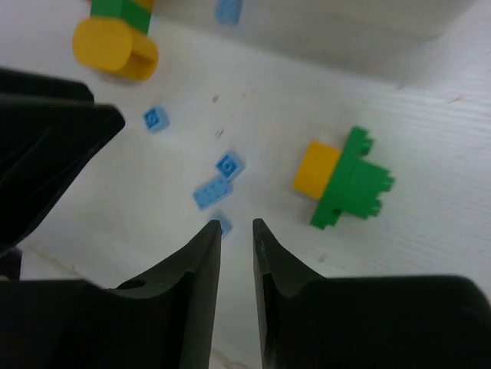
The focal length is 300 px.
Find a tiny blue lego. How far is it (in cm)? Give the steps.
Location: (156, 118)
Edges: (152, 107), (160, 129)
Span in the image = √((160 − 152)² + (129 − 107)²) = 23 px
Physical span ≈ 1.9 cm
Depth = focal length × physical span / span in the image = 300 × 1.9 / 23 = 24.8 cm
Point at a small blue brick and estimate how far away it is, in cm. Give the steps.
Location: (217, 188)
Edges: (207, 183), (218, 201)
Span in the image = √((218 − 207)² + (201 − 183)²) = 21 px
Physical span ≈ 1.7 cm
Depth = focal length × physical span / span in the image = 300 × 1.7 / 21 = 24.3 cm
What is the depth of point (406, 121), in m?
0.188
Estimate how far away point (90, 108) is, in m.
0.139
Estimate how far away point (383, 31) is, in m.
0.189
